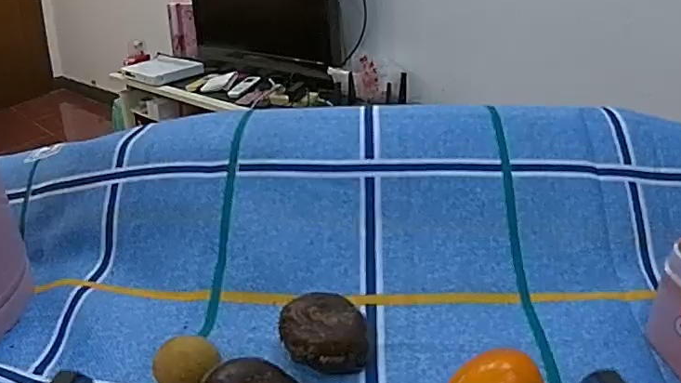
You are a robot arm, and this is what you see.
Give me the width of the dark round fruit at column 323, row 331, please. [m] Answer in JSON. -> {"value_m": 0.037}
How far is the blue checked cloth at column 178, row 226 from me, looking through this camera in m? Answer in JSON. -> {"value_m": 0.317}
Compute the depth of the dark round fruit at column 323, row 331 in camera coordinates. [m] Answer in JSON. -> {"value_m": 0.232}
